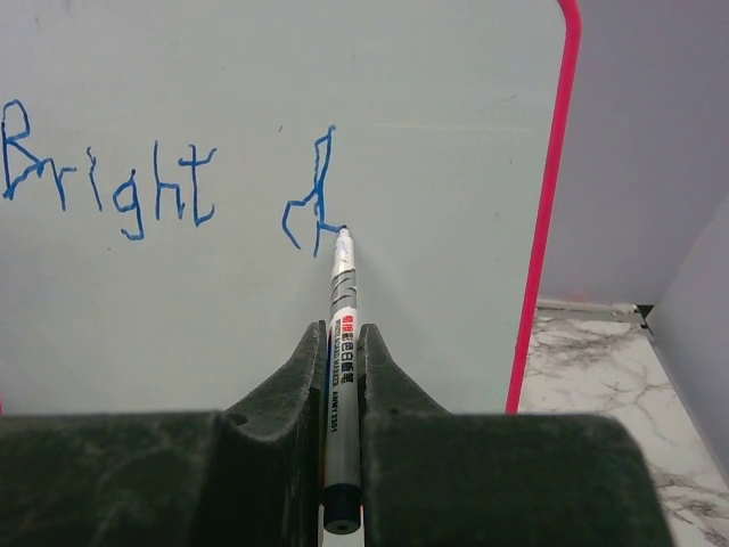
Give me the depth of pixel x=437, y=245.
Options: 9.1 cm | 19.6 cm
19.6 cm
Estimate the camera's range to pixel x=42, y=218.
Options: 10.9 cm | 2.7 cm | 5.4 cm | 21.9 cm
21.9 cm
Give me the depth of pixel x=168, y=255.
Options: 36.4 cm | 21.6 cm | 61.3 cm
21.6 cm
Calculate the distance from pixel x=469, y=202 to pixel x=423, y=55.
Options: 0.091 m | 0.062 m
0.062 m
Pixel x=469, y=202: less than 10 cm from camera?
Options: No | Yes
No
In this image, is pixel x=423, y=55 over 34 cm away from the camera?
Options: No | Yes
No
